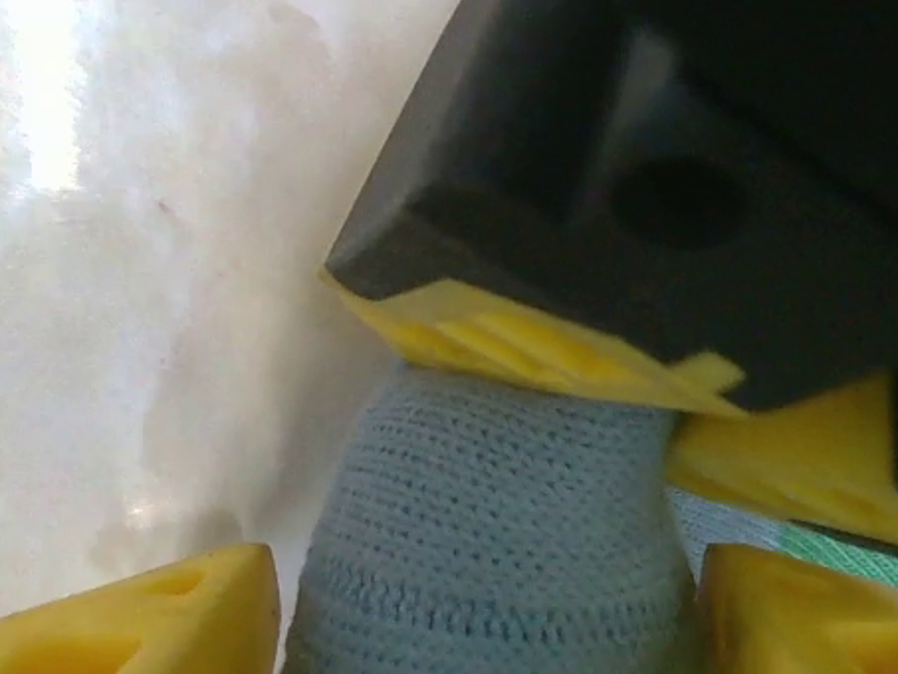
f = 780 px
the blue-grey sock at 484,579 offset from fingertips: left: 0.0in, up: 0.7in and back: 0.7in
